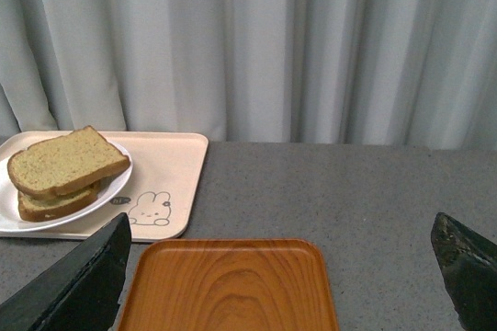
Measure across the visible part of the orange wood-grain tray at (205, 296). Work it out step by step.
Physical span ≈ 21.9 cm
Opposite edges: (127, 297), (331, 297)
Apparent span = 331 − 127 = 204 px
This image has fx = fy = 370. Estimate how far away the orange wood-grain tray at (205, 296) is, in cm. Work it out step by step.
Distance from the camera = focal length × physical span ÷ apparent span = 370 × 21.9 ÷ 204 = 39.7 cm
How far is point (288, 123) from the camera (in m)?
0.668
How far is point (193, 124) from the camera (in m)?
0.665
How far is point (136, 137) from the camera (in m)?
0.676
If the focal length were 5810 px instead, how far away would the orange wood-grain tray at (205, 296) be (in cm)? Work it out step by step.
Distance from the camera = focal length × physical span ÷ apparent span = 5810 × 21.9 ÷ 204 = 623.7 cm
